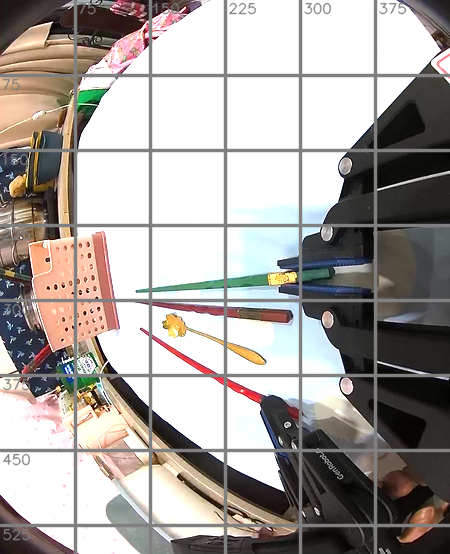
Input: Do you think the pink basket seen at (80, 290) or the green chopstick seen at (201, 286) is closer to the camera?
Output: green chopstick
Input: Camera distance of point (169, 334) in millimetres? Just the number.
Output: 217
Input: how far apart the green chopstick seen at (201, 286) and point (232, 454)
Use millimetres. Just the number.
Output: 263
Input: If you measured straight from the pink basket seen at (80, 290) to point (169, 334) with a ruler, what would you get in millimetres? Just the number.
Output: 208
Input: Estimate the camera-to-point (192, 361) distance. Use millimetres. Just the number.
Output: 218
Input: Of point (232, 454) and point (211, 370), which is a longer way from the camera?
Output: point (232, 454)
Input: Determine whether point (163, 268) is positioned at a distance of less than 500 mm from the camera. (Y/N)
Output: Y
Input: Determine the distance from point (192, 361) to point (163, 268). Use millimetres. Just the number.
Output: 105
